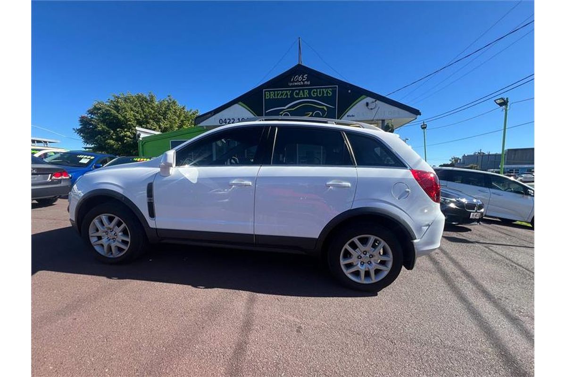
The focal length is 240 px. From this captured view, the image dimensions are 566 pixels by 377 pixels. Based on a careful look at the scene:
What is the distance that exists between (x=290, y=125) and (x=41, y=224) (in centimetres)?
568

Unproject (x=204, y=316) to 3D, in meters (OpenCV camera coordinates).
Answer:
(-0.73, 1.21, 2.21)

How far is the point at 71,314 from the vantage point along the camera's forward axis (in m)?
2.19

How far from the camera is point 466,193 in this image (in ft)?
23.8

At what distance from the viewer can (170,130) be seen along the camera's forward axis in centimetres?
2392

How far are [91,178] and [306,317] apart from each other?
3.31 meters

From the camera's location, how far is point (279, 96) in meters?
10.4

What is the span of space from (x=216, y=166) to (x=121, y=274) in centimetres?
181

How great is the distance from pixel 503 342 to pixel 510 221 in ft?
25.8

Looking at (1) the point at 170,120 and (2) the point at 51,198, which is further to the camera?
(1) the point at 170,120

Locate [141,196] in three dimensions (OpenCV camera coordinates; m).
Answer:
(-1.83, 0.10, 3.04)

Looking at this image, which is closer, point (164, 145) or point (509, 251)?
point (509, 251)

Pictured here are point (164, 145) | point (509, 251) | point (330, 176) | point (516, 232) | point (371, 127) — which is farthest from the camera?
point (164, 145)

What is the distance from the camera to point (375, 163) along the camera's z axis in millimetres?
2715

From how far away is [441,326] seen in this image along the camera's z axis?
2.19 m

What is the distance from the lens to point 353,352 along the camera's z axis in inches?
73.3

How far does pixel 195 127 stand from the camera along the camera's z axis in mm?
13625

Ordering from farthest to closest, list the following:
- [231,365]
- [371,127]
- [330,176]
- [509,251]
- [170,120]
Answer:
[170,120] > [509,251] > [371,127] > [330,176] > [231,365]

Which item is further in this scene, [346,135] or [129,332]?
[346,135]

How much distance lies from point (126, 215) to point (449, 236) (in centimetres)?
625

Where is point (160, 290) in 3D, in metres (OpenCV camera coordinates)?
(-1.37, 1.14, 2.63)

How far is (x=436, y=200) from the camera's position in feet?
8.61

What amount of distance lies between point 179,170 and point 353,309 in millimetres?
2551
